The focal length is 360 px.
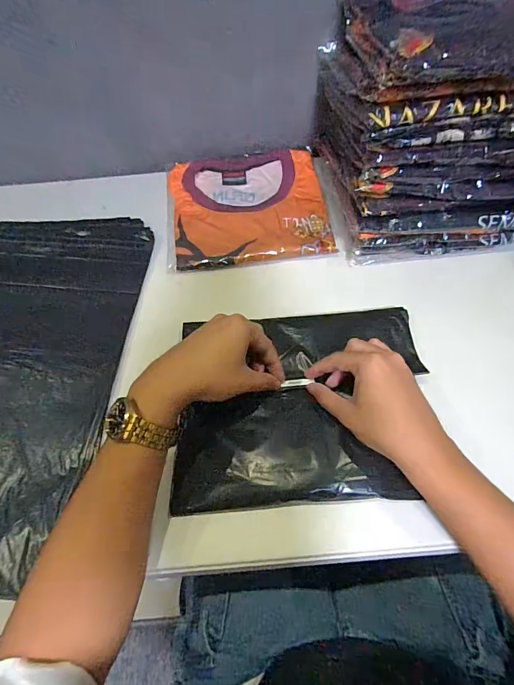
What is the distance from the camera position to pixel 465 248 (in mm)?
510

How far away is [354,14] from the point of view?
16.76 inches

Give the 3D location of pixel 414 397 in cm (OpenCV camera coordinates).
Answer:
(14.5, 5.0, 33.3)

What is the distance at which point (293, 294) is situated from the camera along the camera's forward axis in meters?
0.530

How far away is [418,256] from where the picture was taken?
20.55 inches

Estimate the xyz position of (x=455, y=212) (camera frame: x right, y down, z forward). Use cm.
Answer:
(25.7, -16.9, 46.7)

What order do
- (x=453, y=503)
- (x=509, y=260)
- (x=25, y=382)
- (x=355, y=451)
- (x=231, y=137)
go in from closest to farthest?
1. (x=453, y=503)
2. (x=355, y=451)
3. (x=25, y=382)
4. (x=509, y=260)
5. (x=231, y=137)

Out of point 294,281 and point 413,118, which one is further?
point 294,281

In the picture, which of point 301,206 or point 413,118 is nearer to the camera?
point 413,118

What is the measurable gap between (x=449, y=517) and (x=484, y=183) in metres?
0.393

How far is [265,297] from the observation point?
52.6 cm

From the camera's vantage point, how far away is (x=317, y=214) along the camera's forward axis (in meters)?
0.552

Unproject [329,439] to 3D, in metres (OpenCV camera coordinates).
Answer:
(0.076, 0.101, 0.378)

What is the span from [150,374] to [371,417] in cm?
20.8

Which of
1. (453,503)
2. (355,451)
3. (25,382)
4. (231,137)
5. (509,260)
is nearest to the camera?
(453,503)

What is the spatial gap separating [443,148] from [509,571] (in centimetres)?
42.8

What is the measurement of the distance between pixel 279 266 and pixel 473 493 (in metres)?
0.355

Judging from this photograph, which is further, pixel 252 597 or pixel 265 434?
pixel 252 597

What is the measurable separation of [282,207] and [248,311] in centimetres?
17.5

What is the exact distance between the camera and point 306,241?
0.524 meters

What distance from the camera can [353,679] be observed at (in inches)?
15.07

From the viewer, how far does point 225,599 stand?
0.452m

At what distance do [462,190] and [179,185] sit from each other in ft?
1.364
